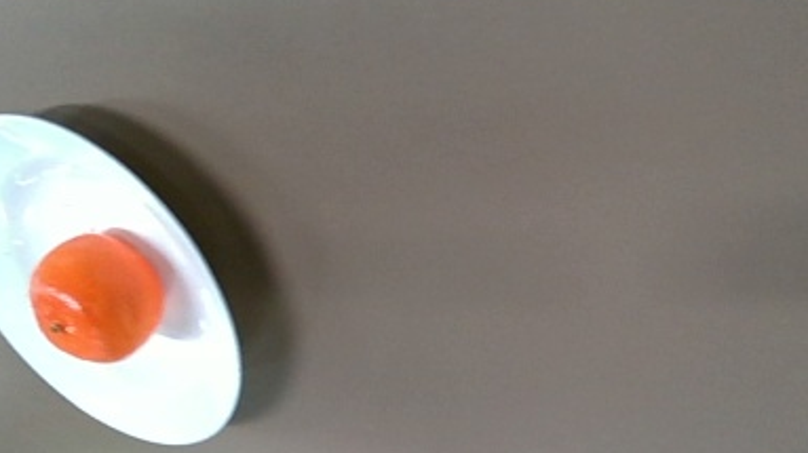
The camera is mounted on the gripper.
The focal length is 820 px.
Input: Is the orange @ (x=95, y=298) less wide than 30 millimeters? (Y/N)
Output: N.
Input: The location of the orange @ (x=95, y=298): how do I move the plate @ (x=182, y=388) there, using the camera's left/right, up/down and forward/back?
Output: Left by 29 millimeters, up by 56 millimeters and back by 69 millimeters.
